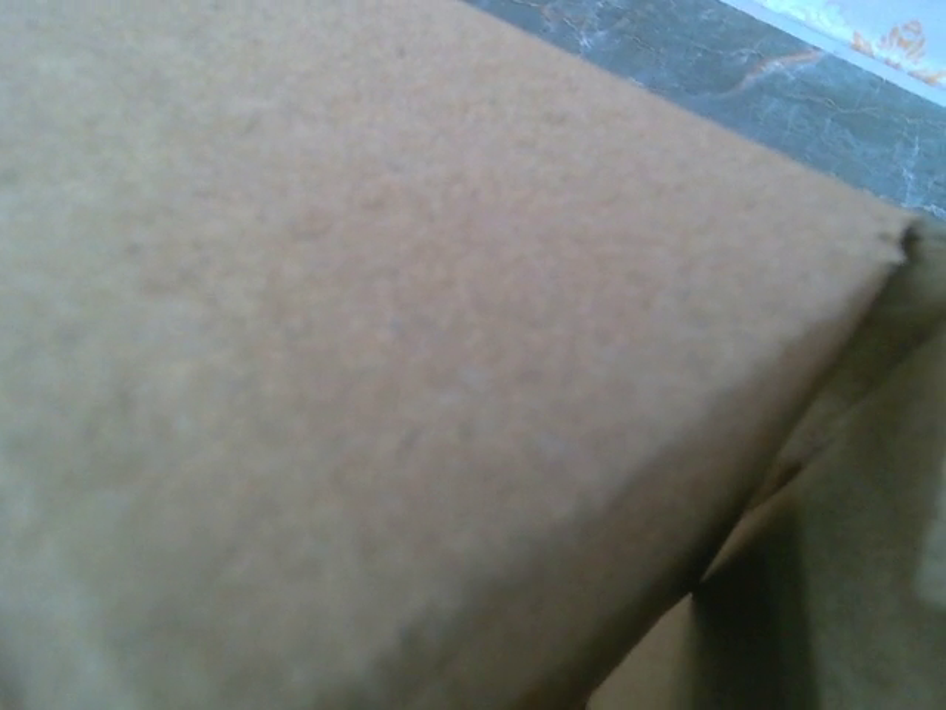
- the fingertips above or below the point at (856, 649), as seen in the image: above
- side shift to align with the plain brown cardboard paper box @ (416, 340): left by 0.6 cm
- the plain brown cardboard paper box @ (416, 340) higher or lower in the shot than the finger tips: higher
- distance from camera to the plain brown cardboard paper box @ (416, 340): 5.6 cm
